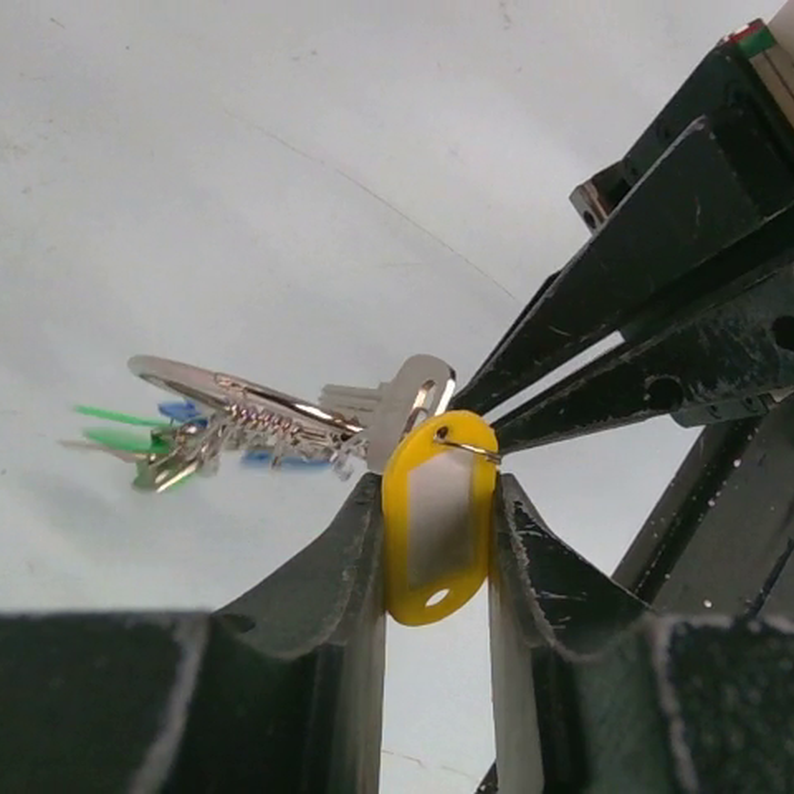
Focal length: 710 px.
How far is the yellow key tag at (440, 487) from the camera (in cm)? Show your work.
True span ≈ 3.6 cm
Endpoints: (440, 414), (440, 619)
Span in the image = 619 - 414 = 205 px
Distance = focal length · true span / span in the image = 710 · 3.6 / 205 = 12.5 cm
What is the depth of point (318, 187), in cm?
43.5
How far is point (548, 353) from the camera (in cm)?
16.6
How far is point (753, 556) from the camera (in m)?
0.44
